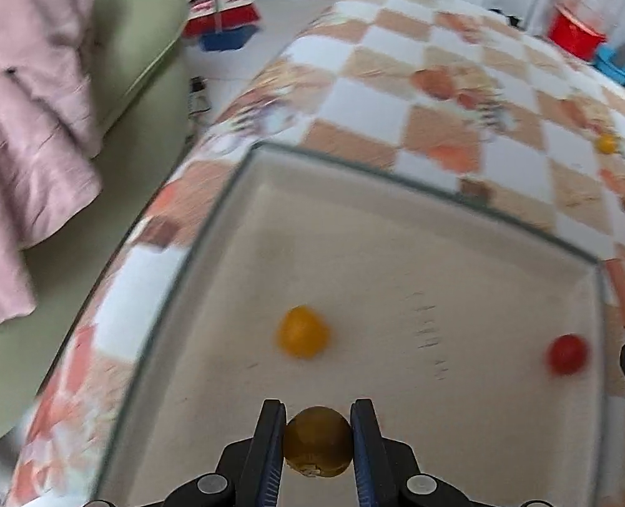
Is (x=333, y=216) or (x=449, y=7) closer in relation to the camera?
(x=333, y=216)

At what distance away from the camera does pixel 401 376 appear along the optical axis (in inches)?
6.73

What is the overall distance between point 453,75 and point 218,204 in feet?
0.934

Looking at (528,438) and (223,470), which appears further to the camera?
(528,438)

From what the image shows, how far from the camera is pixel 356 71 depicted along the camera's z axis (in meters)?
0.312

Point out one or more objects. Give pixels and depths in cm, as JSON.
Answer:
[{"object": "red tomato", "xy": [566, 354], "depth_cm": 16.5}, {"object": "small orange fruit", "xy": [303, 330], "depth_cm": 16.3}, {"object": "brownish-yellow round fruit", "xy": [318, 443], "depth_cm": 10.3}, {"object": "white tray", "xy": [415, 192], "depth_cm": 19.6}]

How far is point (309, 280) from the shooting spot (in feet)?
0.642

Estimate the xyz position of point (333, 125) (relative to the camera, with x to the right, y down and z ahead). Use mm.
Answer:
(15, -93, 267)

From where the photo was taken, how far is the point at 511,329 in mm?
189

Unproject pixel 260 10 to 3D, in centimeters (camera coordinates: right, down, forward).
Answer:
(-26.0, -123.1, 164.6)

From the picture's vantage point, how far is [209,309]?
0.604ft

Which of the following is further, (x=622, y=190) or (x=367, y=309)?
(x=622, y=190)

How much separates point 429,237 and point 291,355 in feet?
0.351

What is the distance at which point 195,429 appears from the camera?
0.152 metres

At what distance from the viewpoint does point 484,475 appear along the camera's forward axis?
147 millimetres

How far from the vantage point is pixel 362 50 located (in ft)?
1.099

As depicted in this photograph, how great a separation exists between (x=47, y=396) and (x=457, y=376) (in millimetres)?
212

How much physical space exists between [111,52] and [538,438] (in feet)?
2.386
